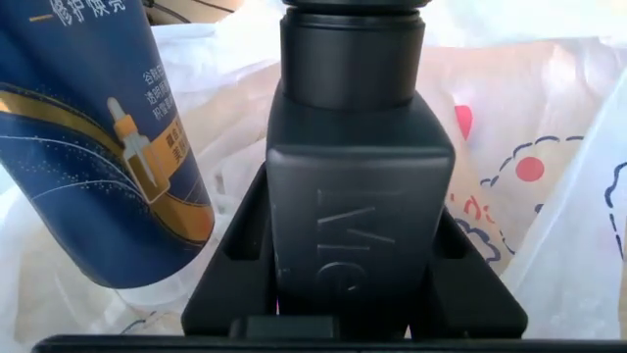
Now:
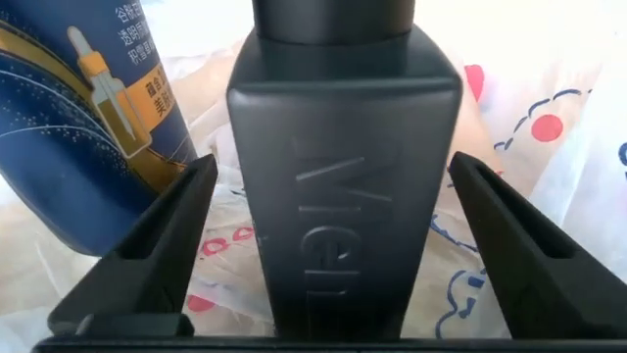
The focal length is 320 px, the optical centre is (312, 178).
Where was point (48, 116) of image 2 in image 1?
[88, 173]
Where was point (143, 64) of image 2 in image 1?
[164, 118]
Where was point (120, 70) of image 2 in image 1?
[145, 127]
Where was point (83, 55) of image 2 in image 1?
[118, 120]
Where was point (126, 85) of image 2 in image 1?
[151, 140]
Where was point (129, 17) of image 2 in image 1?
[154, 78]
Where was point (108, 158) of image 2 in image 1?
[133, 205]
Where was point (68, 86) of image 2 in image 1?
[104, 147]
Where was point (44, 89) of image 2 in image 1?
[86, 152]
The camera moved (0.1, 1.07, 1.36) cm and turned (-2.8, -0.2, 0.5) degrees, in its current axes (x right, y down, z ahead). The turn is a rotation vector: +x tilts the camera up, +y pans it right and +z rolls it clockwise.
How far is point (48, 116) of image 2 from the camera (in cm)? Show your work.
In image 1: (88, 173)
Lens distortion: small
Corrected for the turn = (88, 173) rotated by (2.8, 0.2, -0.5) degrees = (89, 159)
Shift in y = 159 − 116 = 43 px
Pixels from centre = 159 − 178 = -19 px
Depth = (focal length × move down − pixels from centre × move ahead) ÷ shift = (320 × 1.07 − (-19) × 1.36) ÷ 43 = (342.4 − (-25.84)) ÷ 43 = 368.24 ÷ 43 = 8.6 cm
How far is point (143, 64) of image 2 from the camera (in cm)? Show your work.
In image 1: (164, 118)
Lens distortion: small
Corrected for the turn = (164, 118) rotated by (2.8, 0.2, -0.5) degrees = (163, 103)
Shift in y = 103 − 64 = 39 px
Pixels from centre = 103 − 178 = -75 px
Depth = (focal length × move down − pixels from centre × move ahead) ÷ shift = (320 × 1.07 − (-75) × 1.36) ÷ 39 = (342.4 − (-102)) ÷ 39 = 444.4 ÷ 39 = 11.4 cm
